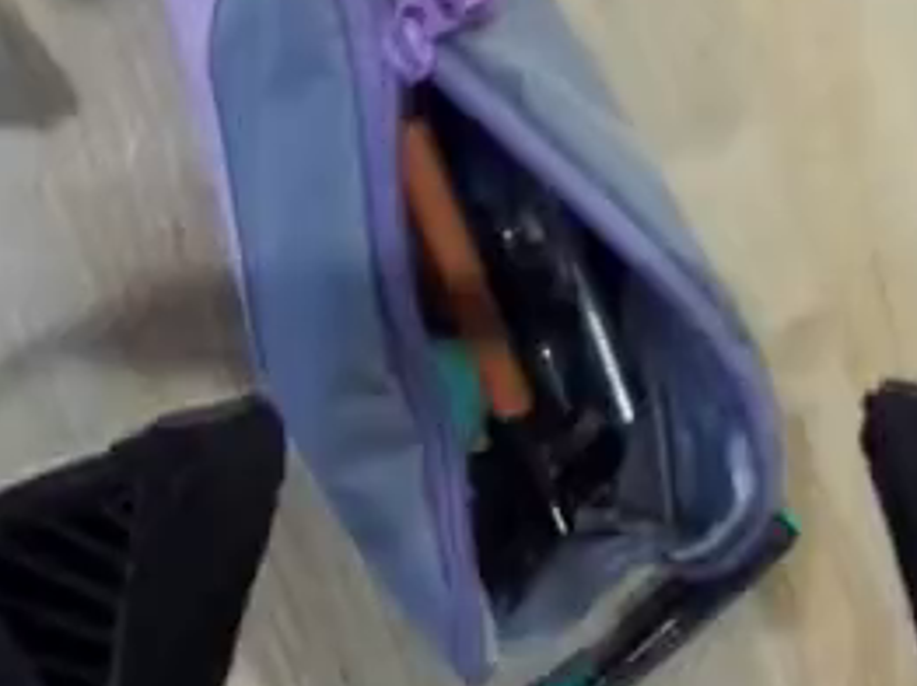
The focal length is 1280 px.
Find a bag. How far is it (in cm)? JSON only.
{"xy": [365, 19], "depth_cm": 23.8}
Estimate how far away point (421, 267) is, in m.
0.300
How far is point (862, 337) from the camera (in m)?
0.369
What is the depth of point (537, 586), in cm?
31.2
